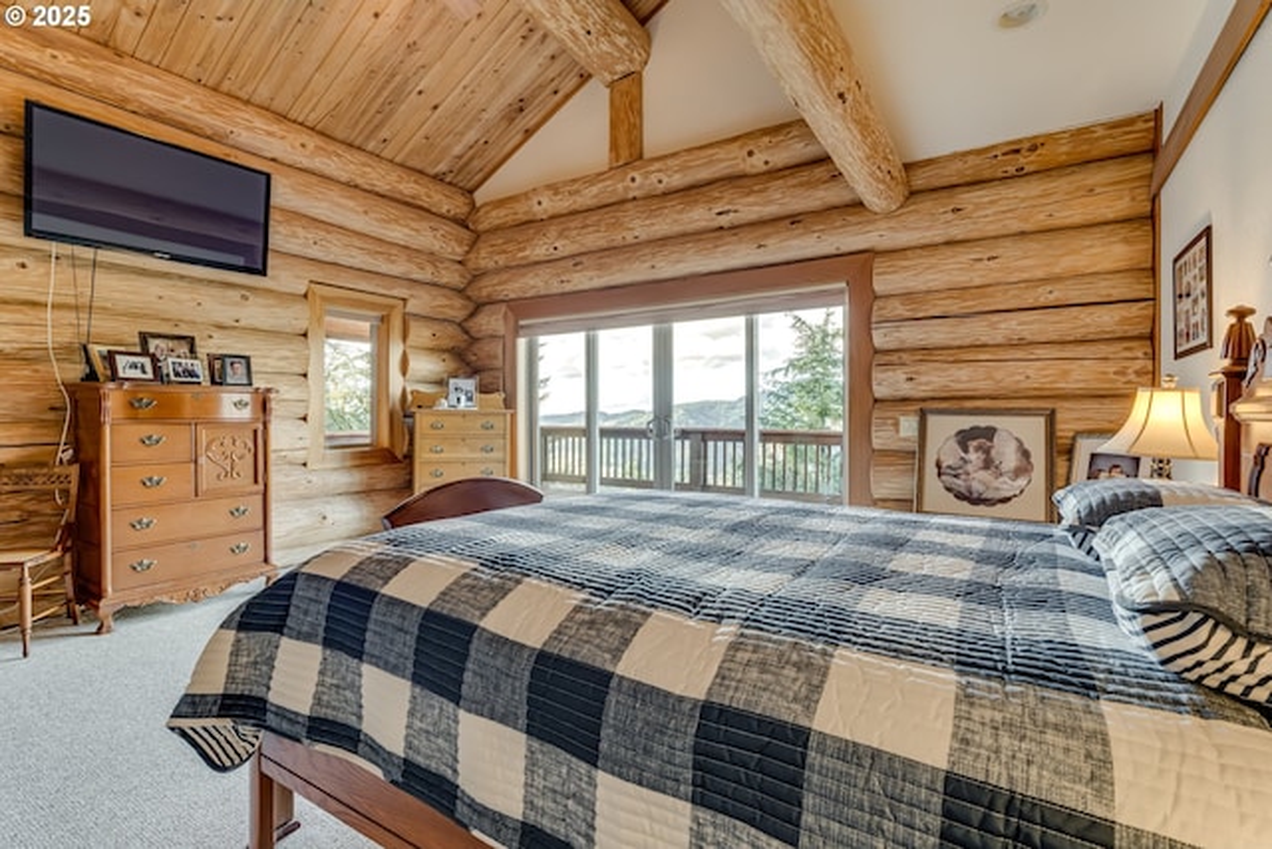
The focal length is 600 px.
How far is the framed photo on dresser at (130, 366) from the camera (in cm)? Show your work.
Endpoints: (108, 365), (157, 366)
Real span ≈ 26.2 cm
Span in pixels = sqrt((157 - 108)^2 + (366 - 365)^2) = 49 px
Depth = focal length * real span / span in pixels = 600 * 26.2 / 49 = 320.8 cm
